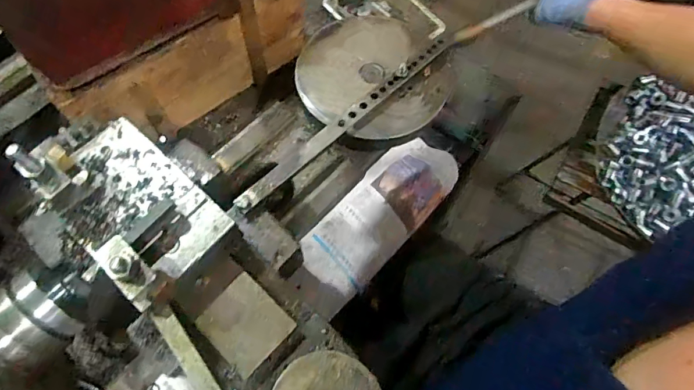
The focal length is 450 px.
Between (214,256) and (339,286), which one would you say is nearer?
(214,256)

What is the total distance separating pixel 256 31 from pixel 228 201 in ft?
0.829

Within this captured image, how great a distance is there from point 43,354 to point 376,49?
0.484 metres

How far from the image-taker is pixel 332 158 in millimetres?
552

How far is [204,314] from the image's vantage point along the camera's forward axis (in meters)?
0.421

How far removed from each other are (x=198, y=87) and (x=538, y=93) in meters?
1.273

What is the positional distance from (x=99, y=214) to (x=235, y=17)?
1.045ft

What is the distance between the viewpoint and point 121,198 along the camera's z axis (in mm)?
428

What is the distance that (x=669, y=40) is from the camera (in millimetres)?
475

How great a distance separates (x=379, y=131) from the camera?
0.531m

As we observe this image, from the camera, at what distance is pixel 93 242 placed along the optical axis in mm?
407

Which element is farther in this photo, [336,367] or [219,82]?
[219,82]

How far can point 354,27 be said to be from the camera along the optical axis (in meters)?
0.585

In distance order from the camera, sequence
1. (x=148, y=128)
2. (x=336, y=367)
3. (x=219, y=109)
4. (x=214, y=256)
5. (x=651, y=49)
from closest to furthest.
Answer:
(x=336, y=367) < (x=214, y=256) < (x=651, y=49) < (x=148, y=128) < (x=219, y=109)

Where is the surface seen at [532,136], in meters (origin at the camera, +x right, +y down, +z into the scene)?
(0.636, -0.201, 1.567)

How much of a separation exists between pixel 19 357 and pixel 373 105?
41.5 cm

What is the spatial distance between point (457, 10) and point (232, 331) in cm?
165.1

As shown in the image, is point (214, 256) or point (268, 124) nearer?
point (214, 256)

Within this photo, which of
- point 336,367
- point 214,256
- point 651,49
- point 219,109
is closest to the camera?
point 336,367

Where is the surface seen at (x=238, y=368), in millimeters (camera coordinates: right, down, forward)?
(-100, 159, 403)

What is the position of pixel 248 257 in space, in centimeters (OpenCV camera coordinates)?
(-10.2, 6.4, 45.4)

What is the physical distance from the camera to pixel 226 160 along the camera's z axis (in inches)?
21.34

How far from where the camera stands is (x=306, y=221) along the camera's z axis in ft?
1.692
